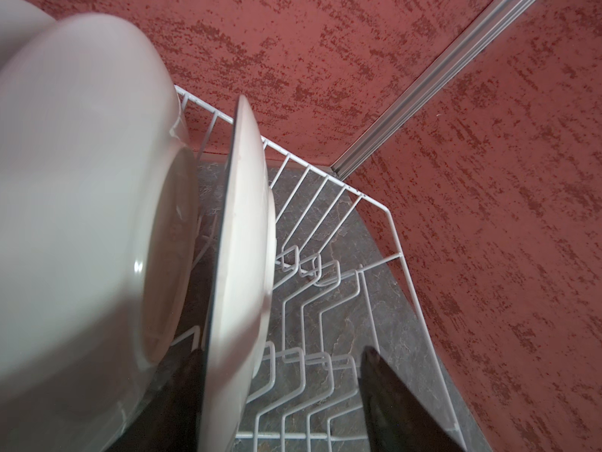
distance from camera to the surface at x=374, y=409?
Somewhere near 0.083 m.

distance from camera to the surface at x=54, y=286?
Somewhere near 0.058 m.

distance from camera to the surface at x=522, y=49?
Somewhere near 0.408 m.

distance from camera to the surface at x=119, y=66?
Somewhere near 0.079 m.

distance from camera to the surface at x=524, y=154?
Somewhere near 0.418 m.

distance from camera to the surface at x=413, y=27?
Somewhere near 0.359 m.

